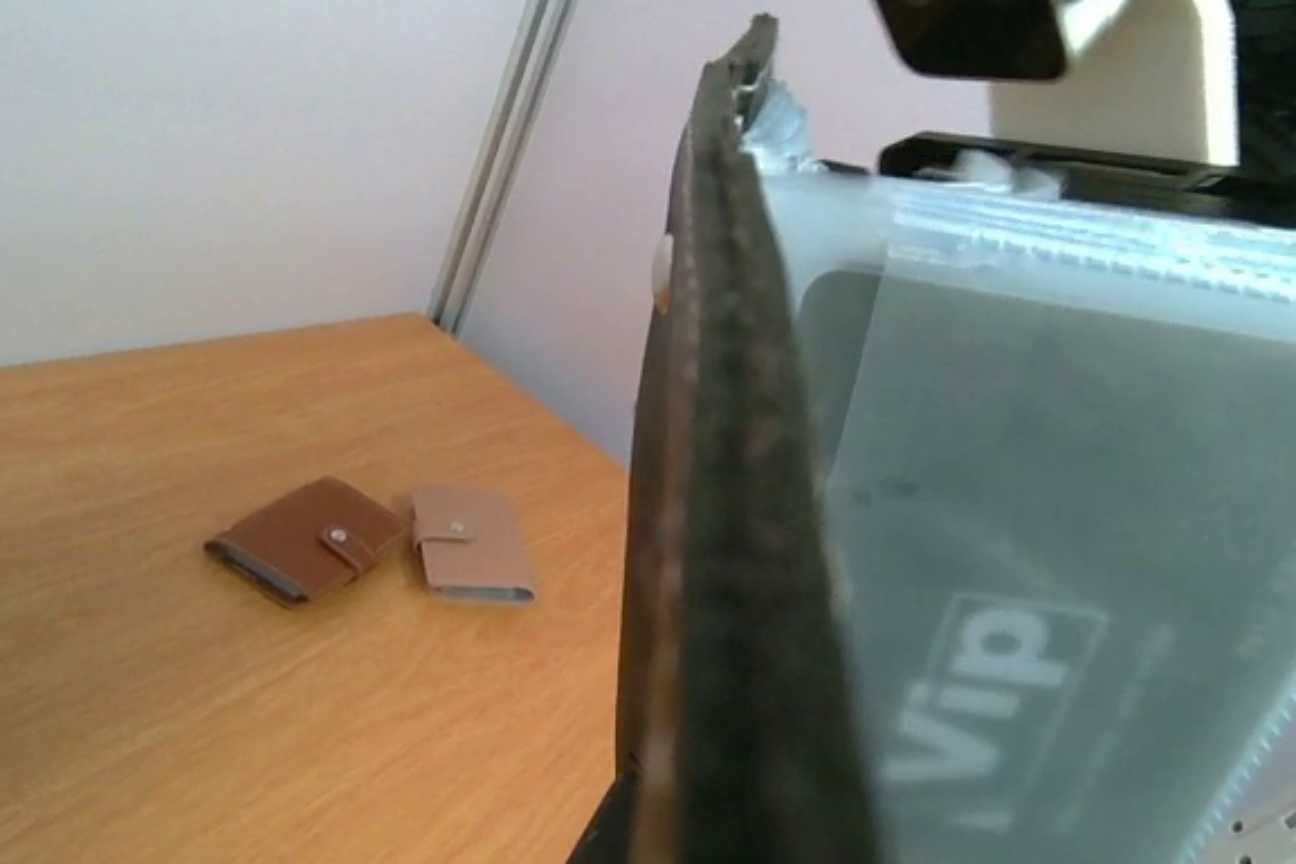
**Question:** Is the breadth of the tan wallet at [466, 526] smaller than 3 cm? (Y/N)
**Answer:** N

